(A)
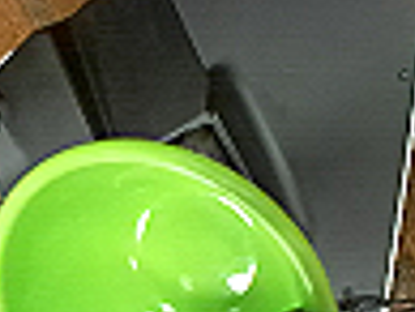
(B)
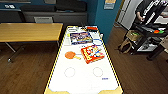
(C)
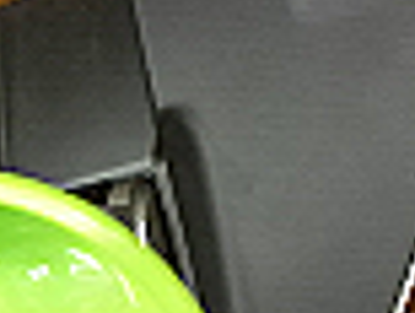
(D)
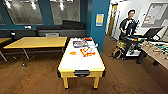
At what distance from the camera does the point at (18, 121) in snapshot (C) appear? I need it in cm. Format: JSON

{"estimate_cm": 50.5}

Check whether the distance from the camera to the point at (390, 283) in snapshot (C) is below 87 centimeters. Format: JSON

{"estimate": true}

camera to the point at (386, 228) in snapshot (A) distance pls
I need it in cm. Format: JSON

{"estimate_cm": 37.1}

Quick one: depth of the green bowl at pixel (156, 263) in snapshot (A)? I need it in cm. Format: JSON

{"estimate_cm": 16.0}

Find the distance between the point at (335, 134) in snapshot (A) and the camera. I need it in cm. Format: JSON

{"estimate_cm": 38.3}

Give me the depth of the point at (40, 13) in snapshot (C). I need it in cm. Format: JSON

{"estimate_cm": 53.2}

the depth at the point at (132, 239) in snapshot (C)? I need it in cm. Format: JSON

{"estimate_cm": 11.3}

